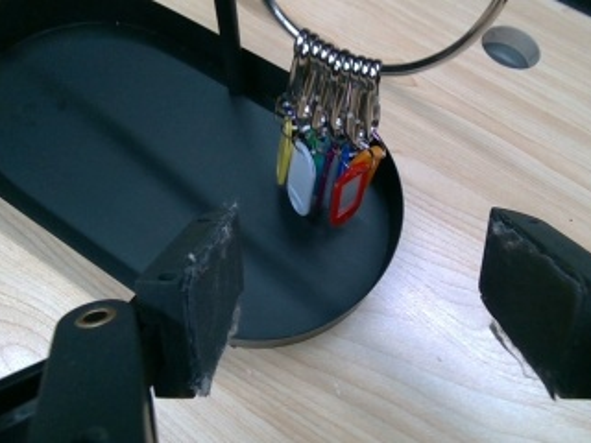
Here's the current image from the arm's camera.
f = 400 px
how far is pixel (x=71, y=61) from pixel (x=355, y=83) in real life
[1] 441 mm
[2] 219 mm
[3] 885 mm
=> [2] 219 mm
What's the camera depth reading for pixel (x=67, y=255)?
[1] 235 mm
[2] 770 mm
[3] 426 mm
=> [1] 235 mm
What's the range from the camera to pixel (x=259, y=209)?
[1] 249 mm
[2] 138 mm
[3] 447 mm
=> [1] 249 mm
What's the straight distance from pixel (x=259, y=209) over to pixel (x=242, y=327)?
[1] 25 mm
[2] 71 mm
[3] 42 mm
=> [2] 71 mm
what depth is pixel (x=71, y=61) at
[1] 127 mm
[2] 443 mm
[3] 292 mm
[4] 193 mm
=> [3] 292 mm
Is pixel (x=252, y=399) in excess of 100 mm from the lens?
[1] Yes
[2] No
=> [1] Yes
